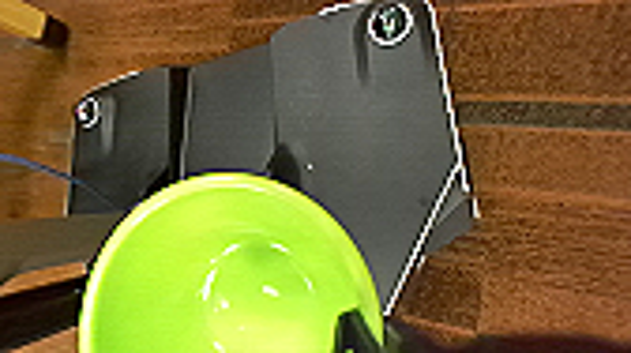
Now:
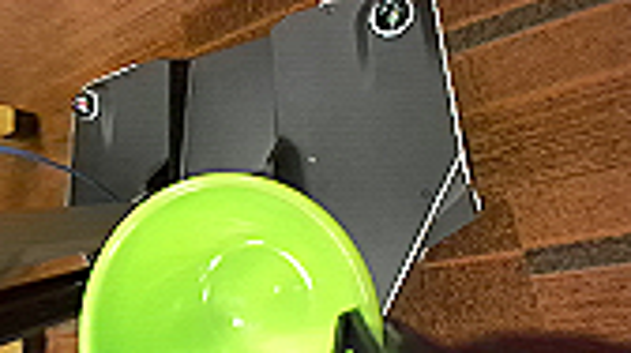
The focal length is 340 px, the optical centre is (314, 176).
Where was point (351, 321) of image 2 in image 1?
on the gripper
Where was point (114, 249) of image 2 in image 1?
on the gripper
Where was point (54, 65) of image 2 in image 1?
out of view
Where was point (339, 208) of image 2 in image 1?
hidden
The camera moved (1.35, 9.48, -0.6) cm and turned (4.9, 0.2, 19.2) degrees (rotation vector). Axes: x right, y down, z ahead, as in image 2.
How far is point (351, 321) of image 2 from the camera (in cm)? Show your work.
In image 1: it moves with the camera, so can't triangulate
Depth by eye ≈ 12.4 cm
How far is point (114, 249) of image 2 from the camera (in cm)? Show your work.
In image 1: it moves with the camera, so can't triangulate
Depth by eye ≈ 14.0 cm
